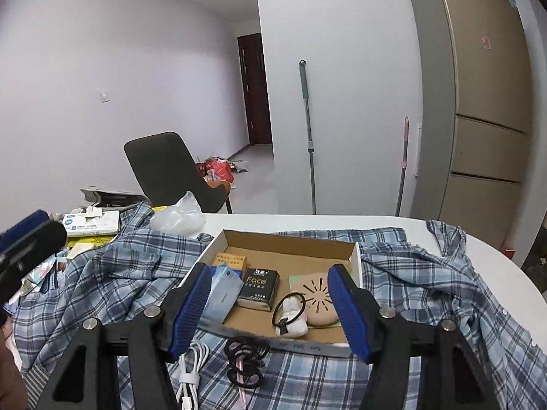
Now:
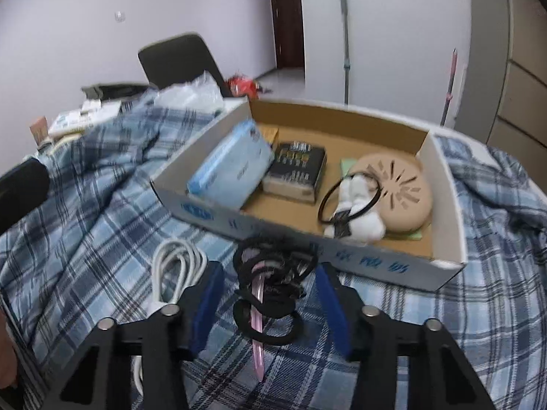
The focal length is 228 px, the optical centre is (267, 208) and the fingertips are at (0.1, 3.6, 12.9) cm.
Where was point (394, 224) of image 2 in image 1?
[318, 322]
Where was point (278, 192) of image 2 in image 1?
[247, 306]
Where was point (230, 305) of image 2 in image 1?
[225, 372]
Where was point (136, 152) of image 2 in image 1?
[145, 271]
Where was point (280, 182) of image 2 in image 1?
[248, 300]
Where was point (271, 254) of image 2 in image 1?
[244, 346]
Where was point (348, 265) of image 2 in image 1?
[288, 348]
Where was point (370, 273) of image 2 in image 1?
[302, 351]
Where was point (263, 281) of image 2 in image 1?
[241, 359]
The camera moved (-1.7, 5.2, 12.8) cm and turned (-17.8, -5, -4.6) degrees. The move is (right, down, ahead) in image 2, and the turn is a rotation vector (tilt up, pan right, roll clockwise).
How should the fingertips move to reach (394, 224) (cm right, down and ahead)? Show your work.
Match in image 1: (318, 322)
Lens distortion: too large to triangulate
Depth by eye ≈ 15.4 cm
Right of the camera ≈ 9.7 cm
Down from the camera ≈ 1.3 cm
From the fingertips = (right, down, depth) - fingertips = (9.7, 1.3, 15.4) - (0.1, 3.6, 12.9) = (9.6, -2.3, 2.5) cm
Would closing now pinch that exact spot? no
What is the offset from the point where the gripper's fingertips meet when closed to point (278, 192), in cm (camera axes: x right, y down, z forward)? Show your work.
Match in image 1: (247, 306)
Lens distortion: too large to triangulate
Depth by eye ≈ 19.9 cm
Right of the camera = (x - centre x) · depth / focal length = (278 - 267) · 19.9 / 228 = 1.0 cm
Down from the camera = (y - centre y) · depth / focal length = (192 - 208) · 19.9 / 228 = -1.4 cm
From the fingertips = (right, down, depth) - fingertips = (1.0, -1.4, 19.9) - (0.1, 3.6, 12.9) = (0.9, -5.0, 7.0) cm
Would closing now pinch that exact spot? no
